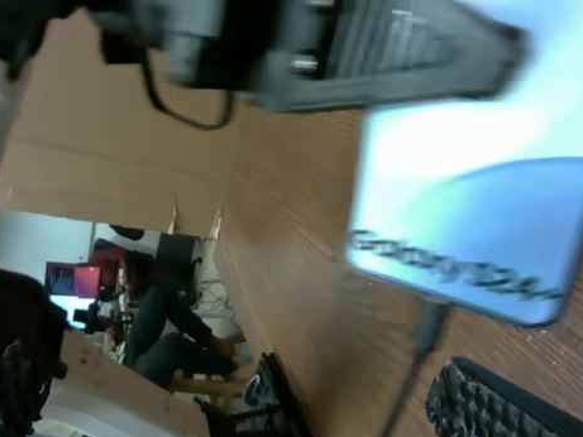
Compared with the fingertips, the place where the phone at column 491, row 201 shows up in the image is higher.
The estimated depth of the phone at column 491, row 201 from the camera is 83 millimeters.
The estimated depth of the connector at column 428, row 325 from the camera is 361 millimeters.
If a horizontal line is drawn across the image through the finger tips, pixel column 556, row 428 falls below it.
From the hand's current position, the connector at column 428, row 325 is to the right.
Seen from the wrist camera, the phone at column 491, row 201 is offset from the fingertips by 50 millimeters to the right.
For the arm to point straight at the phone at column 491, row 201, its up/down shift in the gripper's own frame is 41 millimeters up.
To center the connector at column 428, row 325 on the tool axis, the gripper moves 158 millimeters to the right and 159 millimeters down.
